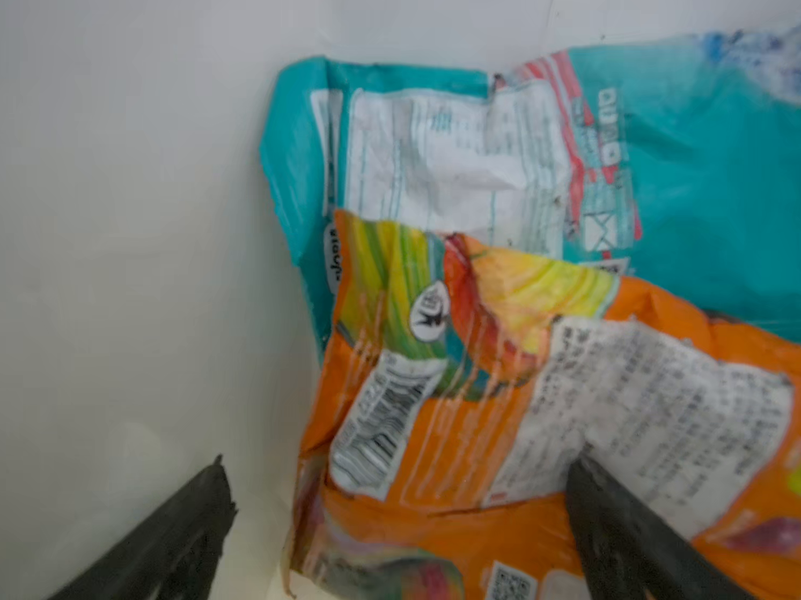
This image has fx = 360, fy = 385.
In image coordinates, the teal packet at x=721, y=182 lies on the following side of the gripper: right.
If the teal packet at x=721, y=182 were picked up and set down at the orange packet at x=582, y=405, it would have traveled across the image to the left.
For the teal packet at x=721, y=182 versus the orange packet at x=582, y=405 in the camera frame, the vertical direction is up.
